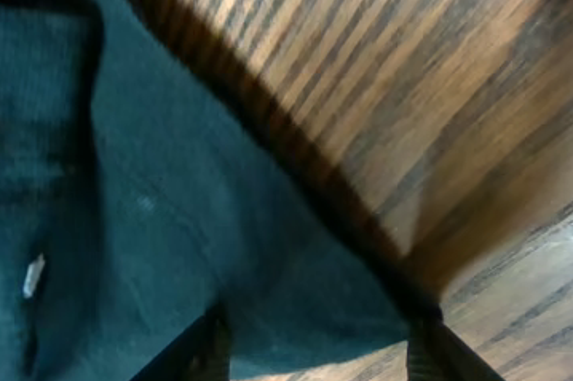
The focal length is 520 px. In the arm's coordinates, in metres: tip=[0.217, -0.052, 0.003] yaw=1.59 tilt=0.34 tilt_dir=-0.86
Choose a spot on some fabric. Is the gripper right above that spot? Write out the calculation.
Fabric: pixel (21, 139)
Spot straight below the gripper: (328, 301)
Offset right in the image ≈ -0.057 m
Offset up in the image ≈ 0.031 m
Image right, in the arm's axes = (cos(yaw), sin(yaw)) = (cos(1.59), sin(1.59)) = (-0.019, 1.000)
Image up, in the arm's axes = (-sin(yaw), cos(yaw)) = (-1.000, -0.019)
Move = offset right × image right + offset up × image up = -0.057 × (-0.019, 1.000) + 0.031 × (-1.000, -0.019) = (-0.030, -0.058) m
Goal = tip + move = (0.217, -0.052) + (-0.030, -0.058) = (0.187, -0.110) m
Distance to move = √((-0.030)² + (-0.058)²) = 0.065 m
Lined up (within 0.02 m)? 0.065 ≥ 0.02, so no
